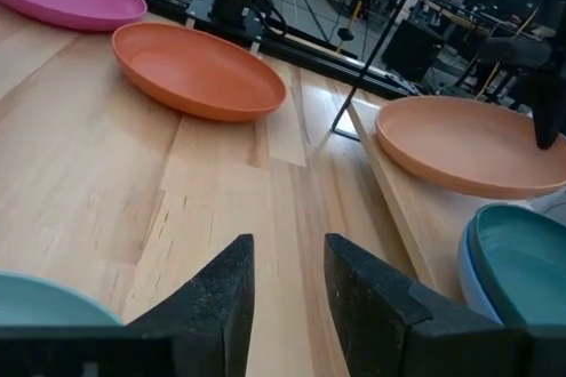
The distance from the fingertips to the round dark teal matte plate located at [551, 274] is 28 centimetres.
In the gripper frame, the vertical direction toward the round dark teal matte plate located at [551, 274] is down.
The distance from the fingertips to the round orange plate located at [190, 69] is 37 centimetres.
